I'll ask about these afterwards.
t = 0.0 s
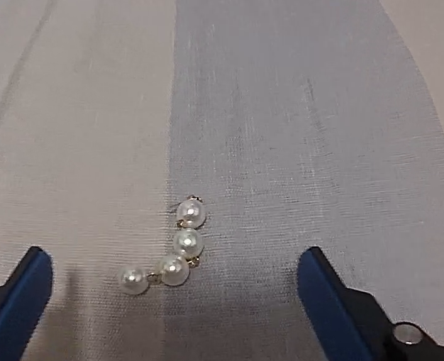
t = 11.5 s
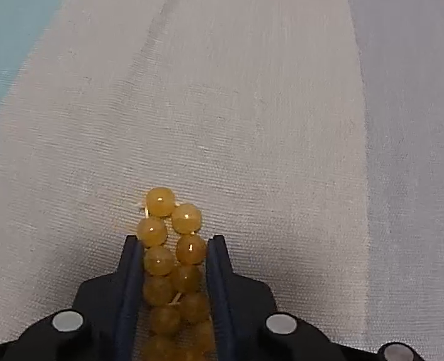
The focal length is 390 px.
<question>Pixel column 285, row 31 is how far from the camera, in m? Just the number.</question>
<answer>0.173</answer>
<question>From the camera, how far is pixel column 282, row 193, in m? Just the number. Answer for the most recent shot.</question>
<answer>0.138</answer>
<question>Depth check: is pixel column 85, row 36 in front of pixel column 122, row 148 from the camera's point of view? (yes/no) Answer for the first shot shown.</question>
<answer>No</answer>
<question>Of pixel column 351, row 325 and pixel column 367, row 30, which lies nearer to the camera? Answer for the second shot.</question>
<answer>pixel column 351, row 325</answer>
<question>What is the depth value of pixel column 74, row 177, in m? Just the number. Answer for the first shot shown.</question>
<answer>0.164</answer>
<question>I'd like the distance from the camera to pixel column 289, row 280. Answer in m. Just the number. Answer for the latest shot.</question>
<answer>0.125</answer>
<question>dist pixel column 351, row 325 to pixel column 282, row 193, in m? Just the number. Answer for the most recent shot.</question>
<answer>0.053</answer>
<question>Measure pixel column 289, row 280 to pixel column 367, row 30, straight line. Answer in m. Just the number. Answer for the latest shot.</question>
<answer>0.135</answer>
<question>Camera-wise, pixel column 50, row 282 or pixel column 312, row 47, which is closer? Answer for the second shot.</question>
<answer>pixel column 50, row 282</answer>
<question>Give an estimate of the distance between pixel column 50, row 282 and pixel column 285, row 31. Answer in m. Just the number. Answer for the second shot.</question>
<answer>0.147</answer>
